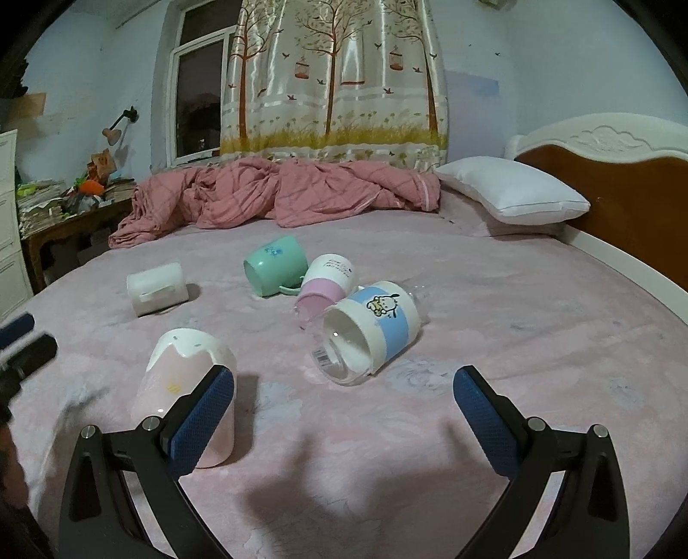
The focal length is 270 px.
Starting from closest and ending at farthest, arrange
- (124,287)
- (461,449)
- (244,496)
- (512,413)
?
1. (512,413)
2. (244,496)
3. (461,449)
4. (124,287)

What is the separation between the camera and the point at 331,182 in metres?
1.06

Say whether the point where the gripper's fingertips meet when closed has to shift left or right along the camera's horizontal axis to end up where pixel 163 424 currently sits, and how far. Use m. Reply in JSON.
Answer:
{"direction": "left", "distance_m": 0.059}

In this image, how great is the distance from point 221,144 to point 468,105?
4.482ft

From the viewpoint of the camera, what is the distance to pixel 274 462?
0.16 m

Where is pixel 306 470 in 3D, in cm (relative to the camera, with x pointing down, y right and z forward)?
(12.8, -2.7, 15.5)

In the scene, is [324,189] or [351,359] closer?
[351,359]

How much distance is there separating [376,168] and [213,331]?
3.350 feet

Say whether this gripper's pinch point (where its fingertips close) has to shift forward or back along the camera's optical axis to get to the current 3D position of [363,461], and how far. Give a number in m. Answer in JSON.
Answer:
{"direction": "forward", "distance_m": 0.034}

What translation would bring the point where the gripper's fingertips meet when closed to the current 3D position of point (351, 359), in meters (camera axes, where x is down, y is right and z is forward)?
(0.030, 0.006, 0.122)

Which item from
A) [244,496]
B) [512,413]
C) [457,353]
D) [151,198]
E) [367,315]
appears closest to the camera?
[512,413]

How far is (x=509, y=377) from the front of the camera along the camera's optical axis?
0.739 ft

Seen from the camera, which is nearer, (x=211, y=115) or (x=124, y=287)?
(x=124, y=287)

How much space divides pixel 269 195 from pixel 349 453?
1.05 meters

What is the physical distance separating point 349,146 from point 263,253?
40.20 inches

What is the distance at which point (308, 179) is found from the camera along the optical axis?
1.05 m

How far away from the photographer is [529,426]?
59 mm

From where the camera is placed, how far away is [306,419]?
0.667ft

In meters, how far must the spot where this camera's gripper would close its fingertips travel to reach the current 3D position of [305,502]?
0.10

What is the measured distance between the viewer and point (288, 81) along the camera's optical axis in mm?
1016

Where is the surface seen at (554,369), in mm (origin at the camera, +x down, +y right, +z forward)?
(90, 239, 221)

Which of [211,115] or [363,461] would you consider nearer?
[363,461]

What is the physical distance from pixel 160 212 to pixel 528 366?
1277mm

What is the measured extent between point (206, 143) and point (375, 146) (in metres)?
1.10

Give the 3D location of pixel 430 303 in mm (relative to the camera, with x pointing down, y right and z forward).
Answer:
(21, 132, 392)

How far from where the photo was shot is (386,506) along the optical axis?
126 millimetres

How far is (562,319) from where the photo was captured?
313 millimetres
